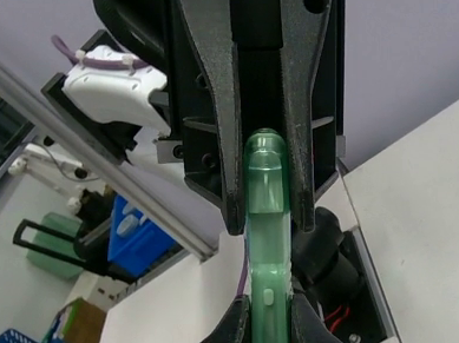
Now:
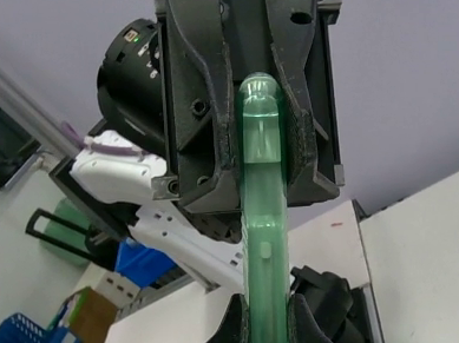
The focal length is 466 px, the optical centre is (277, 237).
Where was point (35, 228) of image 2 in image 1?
[23, 237]
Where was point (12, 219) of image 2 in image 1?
out of view
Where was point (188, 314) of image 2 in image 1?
[184, 285]
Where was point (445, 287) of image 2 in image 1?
[430, 216]
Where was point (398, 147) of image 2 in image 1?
[374, 100]
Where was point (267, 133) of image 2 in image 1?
moved
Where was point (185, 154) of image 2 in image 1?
moved
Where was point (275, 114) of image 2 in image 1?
moved
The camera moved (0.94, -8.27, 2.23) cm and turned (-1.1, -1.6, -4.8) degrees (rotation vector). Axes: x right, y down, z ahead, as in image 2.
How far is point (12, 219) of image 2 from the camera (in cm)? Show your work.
In image 1: out of view, so can't triangulate
Depth by eye ≈ 267.7 cm
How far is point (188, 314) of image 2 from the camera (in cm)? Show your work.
In image 1: (184, 285)
Lens distortion: small
With the camera's turn undone = (184, 285) rotated by (1.1, 1.6, 4.8) degrees = (194, 268)
Shift in y = 268 - 314 = -46 px
Pixels from centre = 268 - 237 = 31 px
Depth = (focal length · move down - pixels from centre · move ahead) / shift = (466 · (-8.27) - 31 · 2.23) / (-46) = (-3853.82 - 69.13) / (-46) = -3922.95 / (-46) = 85.3 cm
